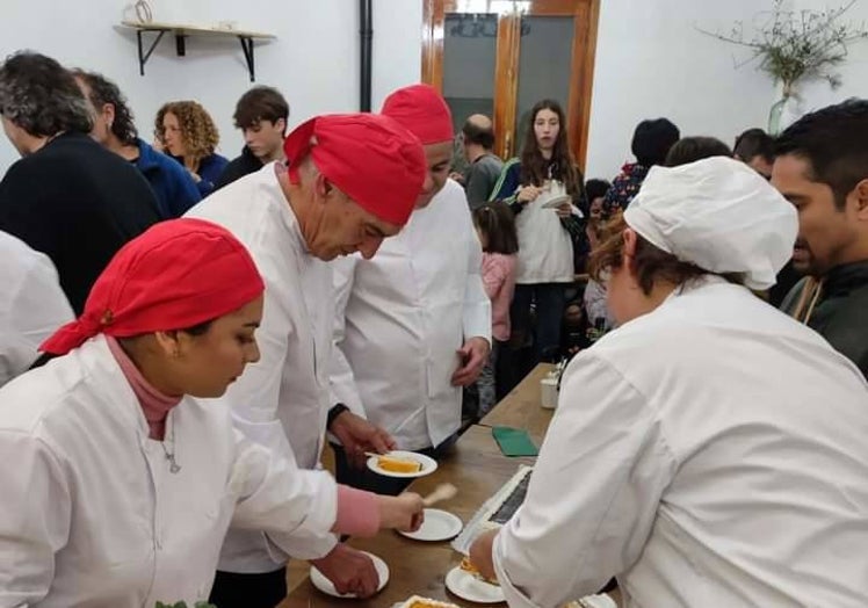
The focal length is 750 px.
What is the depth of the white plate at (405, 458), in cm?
176.7
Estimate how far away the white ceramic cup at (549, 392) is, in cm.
244.1
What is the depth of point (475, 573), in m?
1.438
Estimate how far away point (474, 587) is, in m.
1.393
